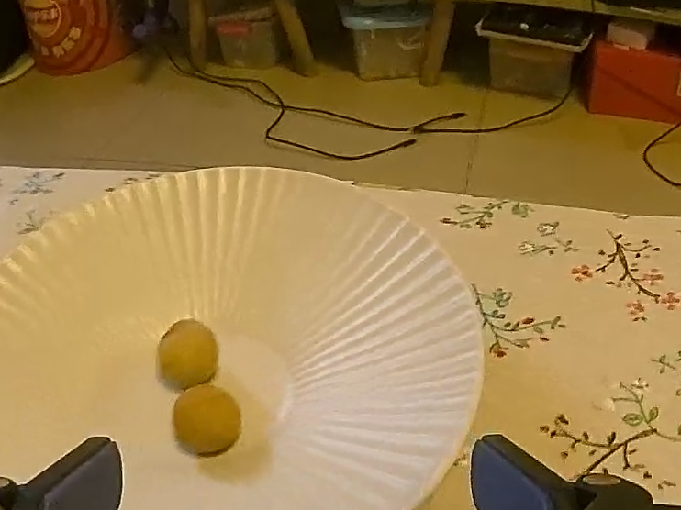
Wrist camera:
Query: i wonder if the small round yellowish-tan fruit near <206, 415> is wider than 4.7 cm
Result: No
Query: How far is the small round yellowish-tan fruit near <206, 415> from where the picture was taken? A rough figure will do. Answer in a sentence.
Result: The range from the camera to the small round yellowish-tan fruit near <206, 415> is 10 in.
